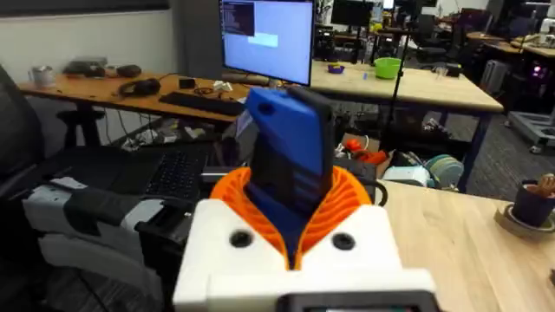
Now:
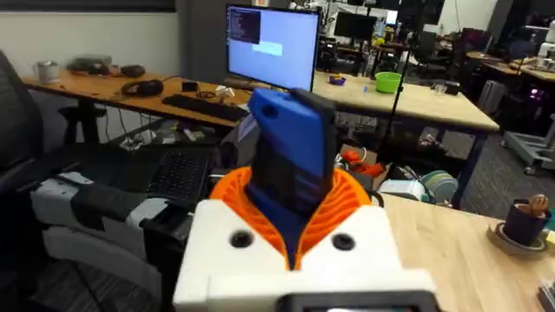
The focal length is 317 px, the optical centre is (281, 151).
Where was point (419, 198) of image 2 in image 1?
[424, 184]
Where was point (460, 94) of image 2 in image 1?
[461, 75]
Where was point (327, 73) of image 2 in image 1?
[325, 62]
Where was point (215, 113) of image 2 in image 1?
[214, 109]
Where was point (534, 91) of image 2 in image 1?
[537, 69]
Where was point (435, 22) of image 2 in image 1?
[433, 4]
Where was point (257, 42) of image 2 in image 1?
[252, 34]
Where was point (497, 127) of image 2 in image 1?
[501, 108]
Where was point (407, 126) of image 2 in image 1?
[409, 112]
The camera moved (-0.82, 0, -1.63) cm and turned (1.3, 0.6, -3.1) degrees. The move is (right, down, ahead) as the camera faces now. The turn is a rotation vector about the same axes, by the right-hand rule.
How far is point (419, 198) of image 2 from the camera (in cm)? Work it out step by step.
Match in image 1: (424, 184)
Lens distortion: small
Corrected for the turn = (424, 184) rotated by (-1.3, -0.6, 3.1) degrees = (418, 199)
Shift in x = 418 - 419 = -1 px, too small to triangulate
Depth: about 93.6 cm
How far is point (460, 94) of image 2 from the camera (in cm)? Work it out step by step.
Match in image 1: (461, 75)
Lens distortion: small
Corrected for the turn = (461, 75) rotated by (-1.3, -0.6, 3.1) degrees = (459, 93)
Shift in x = 459 - 460 = -1 px, too small to triangulate
Depth: about 272.4 cm
